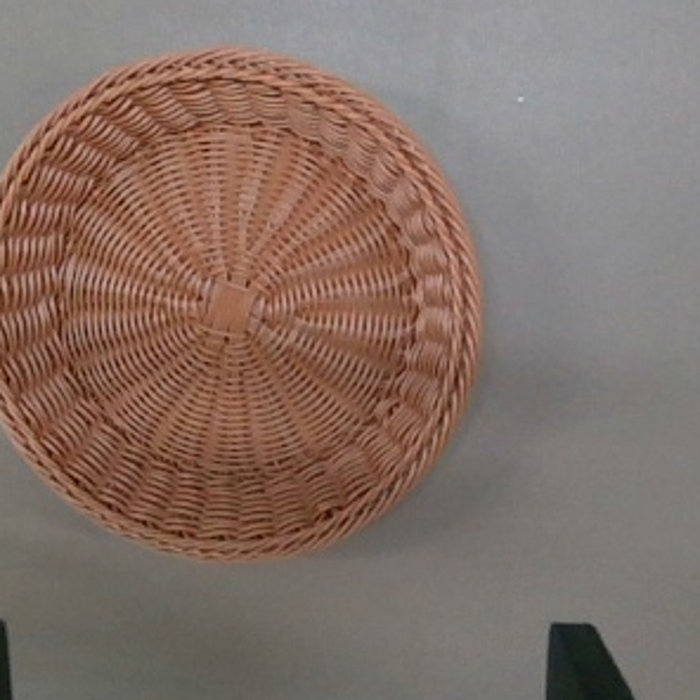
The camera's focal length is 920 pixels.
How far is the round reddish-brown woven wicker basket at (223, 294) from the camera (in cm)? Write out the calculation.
Physical size: about 29.1 cm
Edges: (224, 50), (224, 559)
Apparent size = 559 - 50 = 509 px
Depth = focal length * physical size / apparent size = 920 * 29.1 / 509 = 52.6 cm
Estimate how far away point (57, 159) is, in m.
0.52
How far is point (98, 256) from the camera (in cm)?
55.8
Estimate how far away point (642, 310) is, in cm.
56.4
